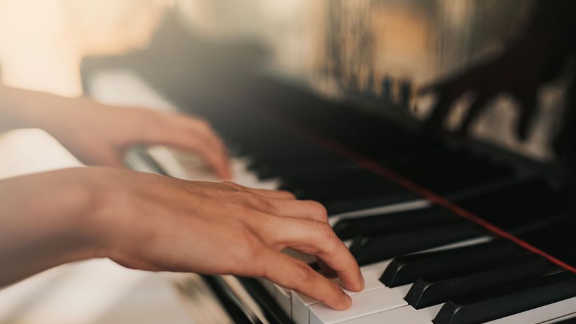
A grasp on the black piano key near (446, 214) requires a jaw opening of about 1 centimeter.
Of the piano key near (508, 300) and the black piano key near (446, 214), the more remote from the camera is the black piano key.
